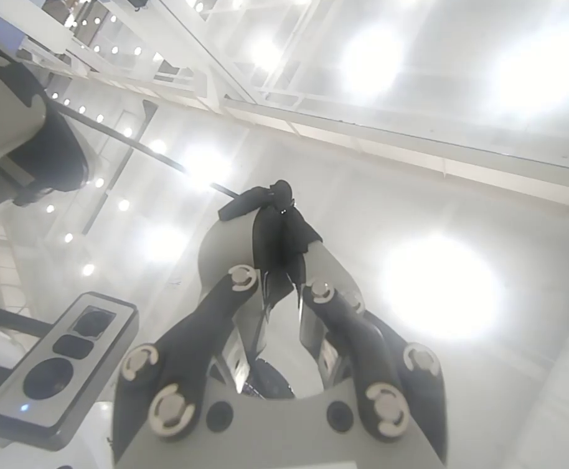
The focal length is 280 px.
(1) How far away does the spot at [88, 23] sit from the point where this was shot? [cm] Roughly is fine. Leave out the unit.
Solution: 534
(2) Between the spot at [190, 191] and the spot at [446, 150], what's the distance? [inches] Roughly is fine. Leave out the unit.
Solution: 161
